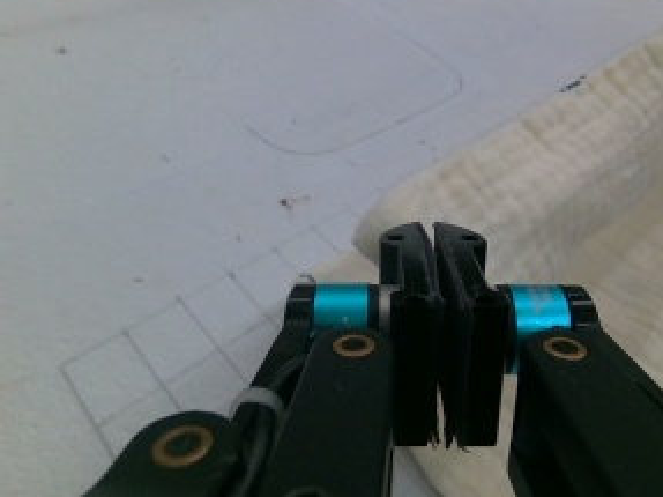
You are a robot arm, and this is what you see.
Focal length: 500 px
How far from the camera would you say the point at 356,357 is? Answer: 6.8 centimeters.
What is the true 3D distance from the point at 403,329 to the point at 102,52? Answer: 26.2 centimeters.
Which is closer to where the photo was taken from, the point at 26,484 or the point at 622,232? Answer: The point at 26,484.
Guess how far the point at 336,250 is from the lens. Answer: 20.1 centimeters.
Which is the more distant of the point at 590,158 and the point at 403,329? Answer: The point at 590,158.
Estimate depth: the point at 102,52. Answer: 27.4 centimeters.
